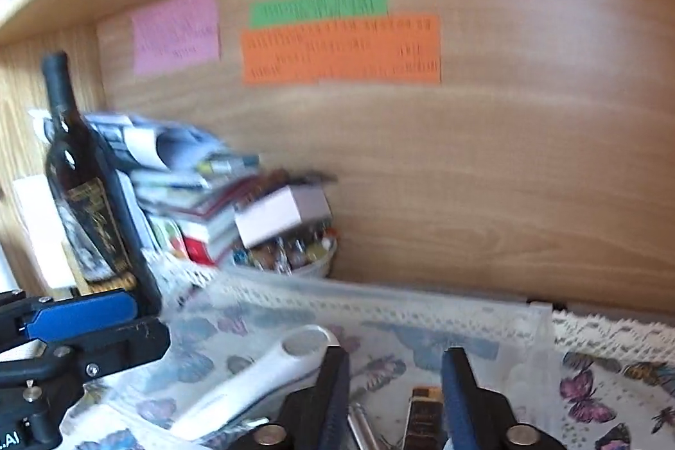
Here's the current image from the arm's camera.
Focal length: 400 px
Left or right: which way does the white box at pixel (290, 208) travel to reach the butterfly-print cloth at pixel (611, 388) in this shot? Return JSON. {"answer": "right"}
Given a maximum jaw aperture of 17 mm, is the white box at pixel (290, 208) narrow enough to be grasped between the jaws? Return JSON. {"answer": false}
The location of the dark wine bottle at pixel (76, 179): how do I move the butterfly-print cloth at pixel (611, 388) there, using the camera's left/right, up/down and forward/back? Give it in mm. Count right and down and forward as positive. Return JSON. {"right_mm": -450, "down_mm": -173, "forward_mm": -12}
in the photo, does the butterfly-print cloth at pixel (611, 388) have to go down or up to get to the white box at pixel (290, 208)? Return JSON. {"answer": "up"}
